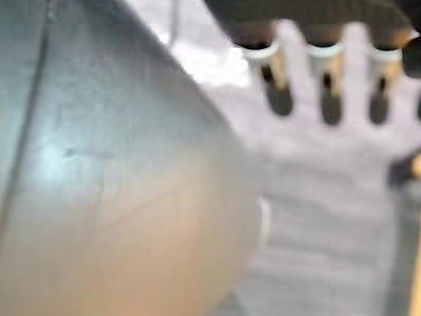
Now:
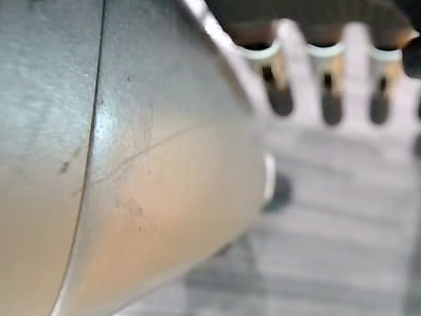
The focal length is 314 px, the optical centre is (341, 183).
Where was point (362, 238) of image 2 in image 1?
[334, 273]
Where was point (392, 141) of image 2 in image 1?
[366, 169]
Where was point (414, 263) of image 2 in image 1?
[389, 300]
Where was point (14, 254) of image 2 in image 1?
out of view
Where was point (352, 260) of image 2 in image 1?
[322, 298]
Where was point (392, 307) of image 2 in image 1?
out of view
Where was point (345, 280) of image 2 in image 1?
out of view
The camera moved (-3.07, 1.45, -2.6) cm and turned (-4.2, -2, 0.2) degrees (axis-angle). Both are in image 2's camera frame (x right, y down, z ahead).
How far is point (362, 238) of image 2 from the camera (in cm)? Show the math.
Match in image 1: (334, 273)
Lens distortion: small
Without the rotation = (334, 273) rotated by (4.2, 2, -0.2) degrees = (345, 249)
Disparity in x = 345 - 362 = -17 px
Pixels from centre = 345 - 341 = 4 px
Depth = (focal length * move right - pixels from centre * move ahead) / disparity = (314 * (-3.07) - 4 * (-2.6)) / (-17) = (-963.98 - (-10.4)) / (-17) = -953.58 / (-17) = 56.1 cm
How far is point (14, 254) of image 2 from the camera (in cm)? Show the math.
Match in image 1: out of view, so can't triangulate
Depth ≈ 6.2 cm
